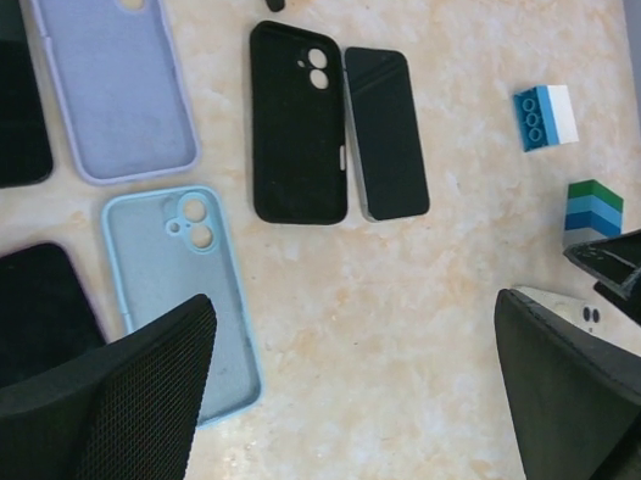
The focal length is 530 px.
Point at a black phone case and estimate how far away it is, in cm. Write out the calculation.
Location: (300, 185)
Opposite edges: (296, 28), (300, 222)
Span in the image = √((300 - 296)² + (222 - 28)²) = 194 px
Real span ≈ 15.2 cm
Distance from the camera = focal length · real span / span in the image = 530 · 15.2 / 194 = 41.5 cm
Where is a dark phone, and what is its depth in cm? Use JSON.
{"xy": [9, 313], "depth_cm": 27.7}
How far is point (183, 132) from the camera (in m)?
0.35
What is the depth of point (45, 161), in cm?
29.9
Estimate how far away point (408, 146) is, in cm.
45.9
